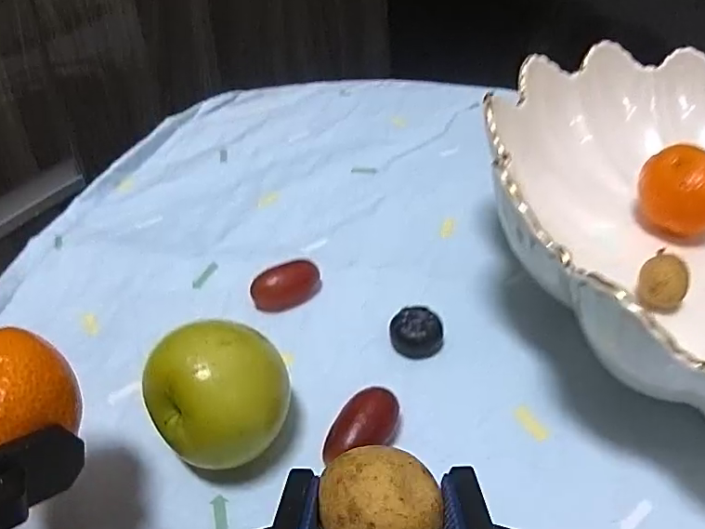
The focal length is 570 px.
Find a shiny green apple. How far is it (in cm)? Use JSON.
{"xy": [216, 392], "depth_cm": 16.2}
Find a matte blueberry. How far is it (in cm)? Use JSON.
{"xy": [415, 332], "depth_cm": 21.6}
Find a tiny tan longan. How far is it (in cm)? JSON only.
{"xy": [664, 279], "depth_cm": 21.0}
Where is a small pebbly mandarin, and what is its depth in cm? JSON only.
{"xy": [682, 189], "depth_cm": 23.2}
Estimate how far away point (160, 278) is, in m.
0.256
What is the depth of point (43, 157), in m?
0.455
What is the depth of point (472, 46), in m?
0.575
